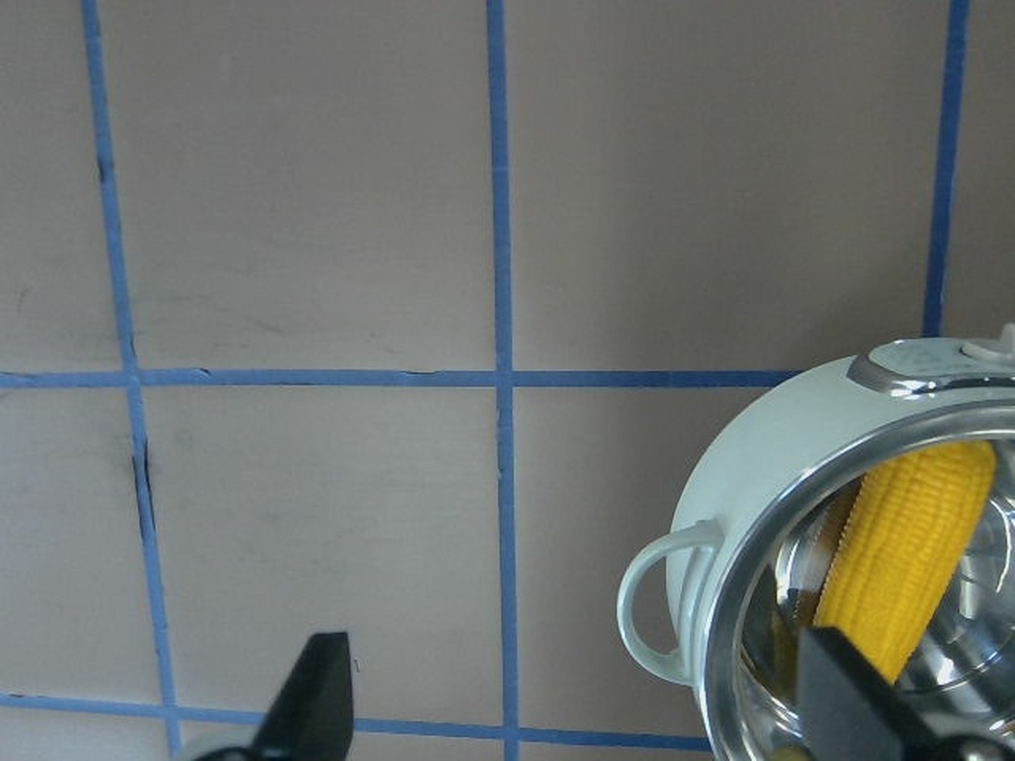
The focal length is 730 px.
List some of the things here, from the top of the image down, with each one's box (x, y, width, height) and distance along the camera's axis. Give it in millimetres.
1. white electric pot: [617, 325, 398, 436], 303 mm
2. yellow corn cob: [814, 441, 182, 242], 337 mm

